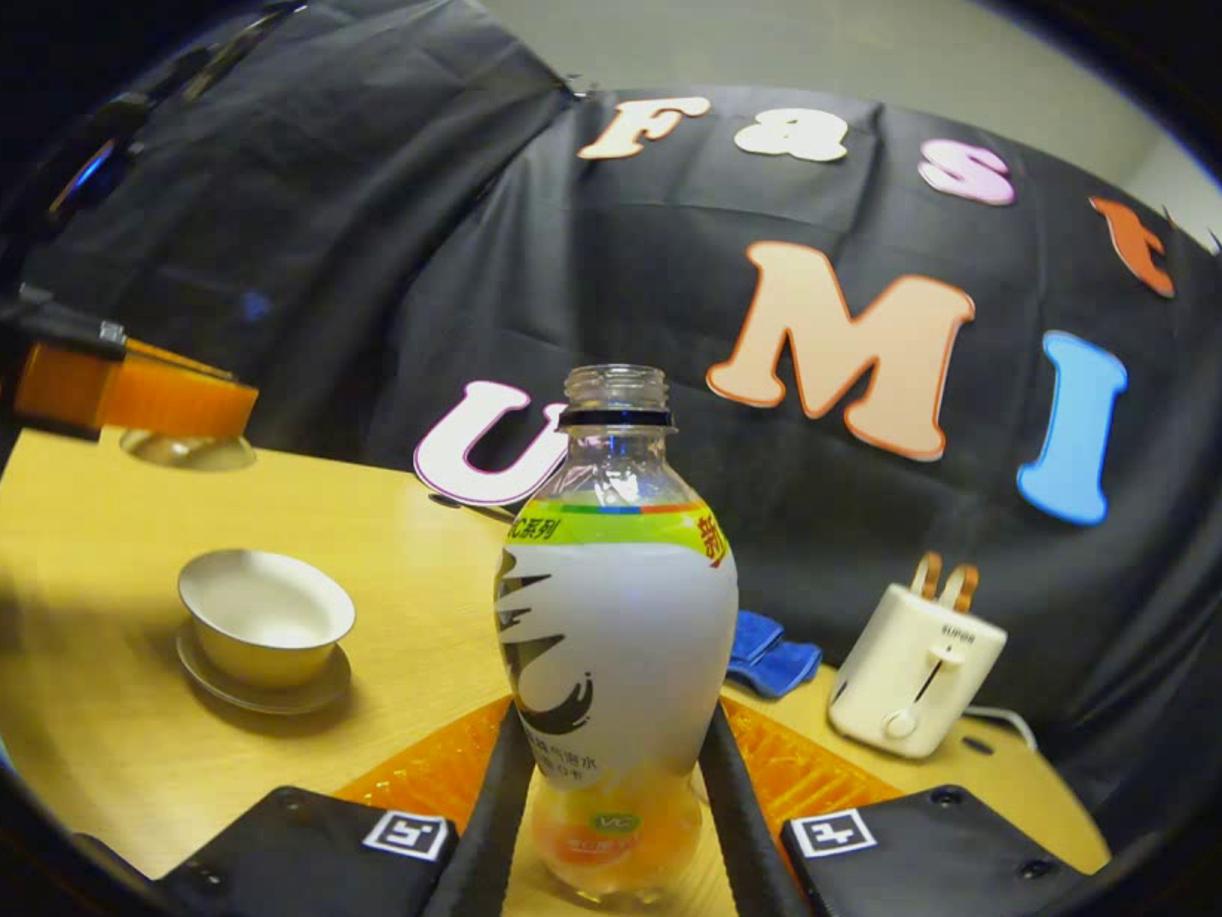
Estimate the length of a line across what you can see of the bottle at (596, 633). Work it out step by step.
Actual span ≈ 4.3 cm
Opposite edges: (500, 633), (732, 633)
Apparent span = 732 - 500 = 232 px
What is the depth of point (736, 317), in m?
0.601
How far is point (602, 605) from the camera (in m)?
0.075
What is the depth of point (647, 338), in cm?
66.1
